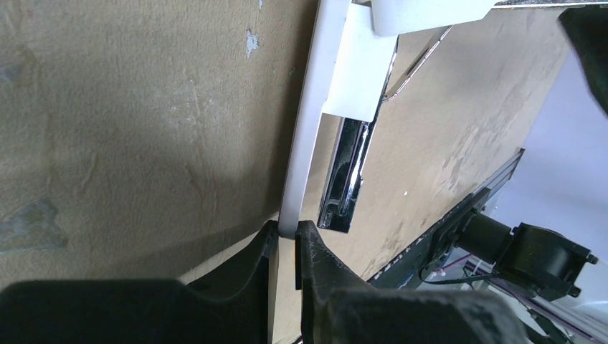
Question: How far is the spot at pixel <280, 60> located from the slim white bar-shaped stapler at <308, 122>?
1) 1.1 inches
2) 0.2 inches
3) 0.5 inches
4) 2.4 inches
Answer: 1

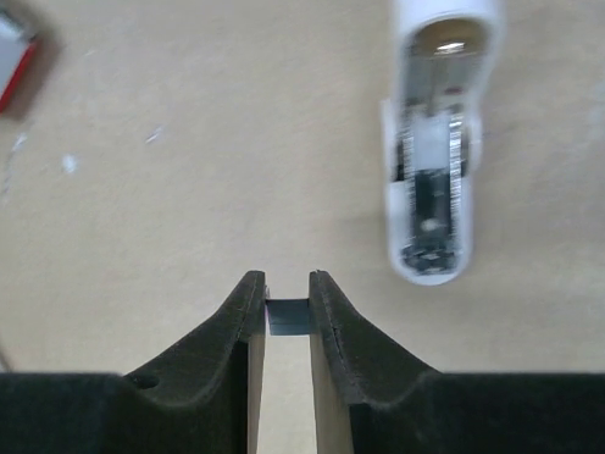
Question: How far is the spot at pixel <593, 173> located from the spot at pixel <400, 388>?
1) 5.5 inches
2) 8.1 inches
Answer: 1

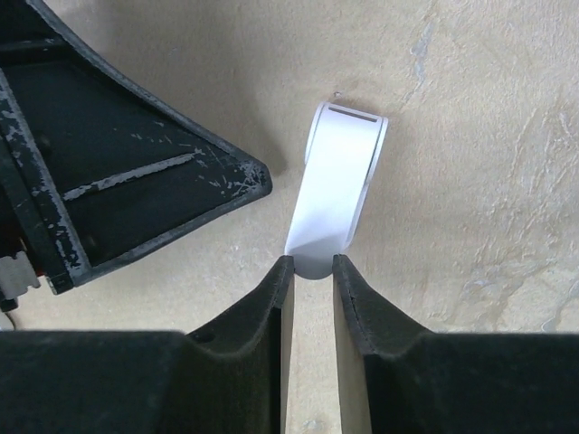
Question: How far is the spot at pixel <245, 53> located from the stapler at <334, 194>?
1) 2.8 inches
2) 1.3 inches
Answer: 1

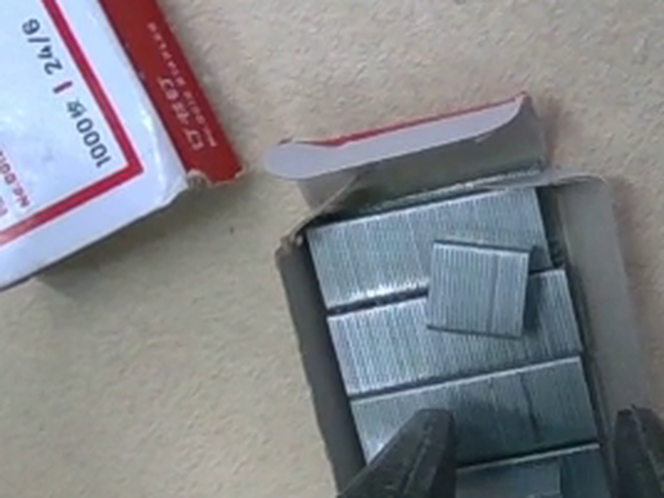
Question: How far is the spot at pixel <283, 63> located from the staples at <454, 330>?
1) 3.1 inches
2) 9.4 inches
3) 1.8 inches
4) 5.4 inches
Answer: 3

